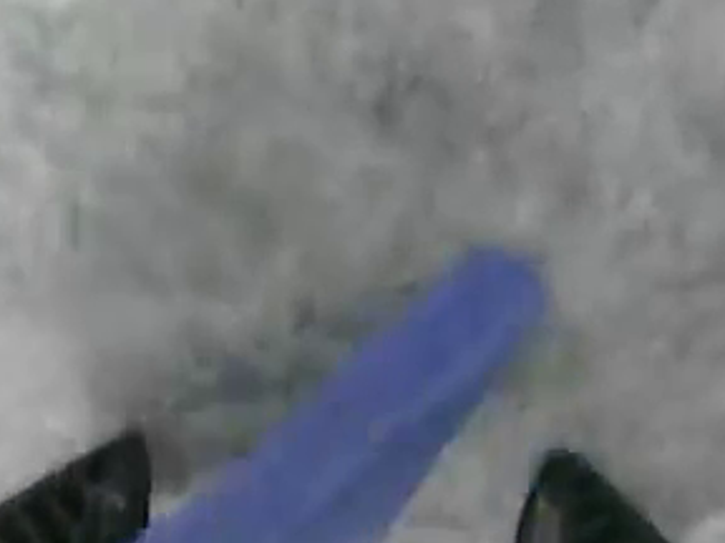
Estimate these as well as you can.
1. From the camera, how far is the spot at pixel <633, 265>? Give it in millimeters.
113 millimeters
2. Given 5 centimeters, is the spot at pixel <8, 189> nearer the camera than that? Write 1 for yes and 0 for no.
0
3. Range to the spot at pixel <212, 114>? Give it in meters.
0.103 meters
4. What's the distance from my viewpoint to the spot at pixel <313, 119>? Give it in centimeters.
10.4 centimeters
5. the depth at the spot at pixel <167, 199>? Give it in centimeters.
10.6 centimeters
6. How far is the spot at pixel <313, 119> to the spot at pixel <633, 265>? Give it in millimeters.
34 millimeters
